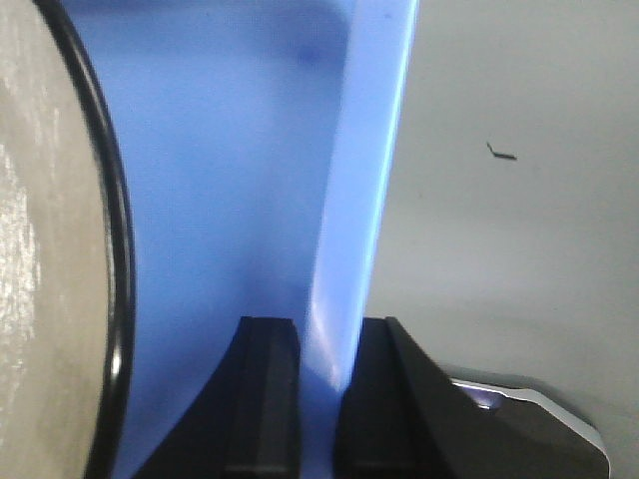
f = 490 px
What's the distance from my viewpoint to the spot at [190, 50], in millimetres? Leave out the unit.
148
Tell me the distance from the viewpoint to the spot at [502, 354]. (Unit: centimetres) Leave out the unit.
101.6
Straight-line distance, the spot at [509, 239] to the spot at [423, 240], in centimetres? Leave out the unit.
16.0
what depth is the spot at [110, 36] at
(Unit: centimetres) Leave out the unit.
16.1
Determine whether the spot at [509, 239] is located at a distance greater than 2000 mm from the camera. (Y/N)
N.
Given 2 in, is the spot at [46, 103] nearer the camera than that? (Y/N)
N.
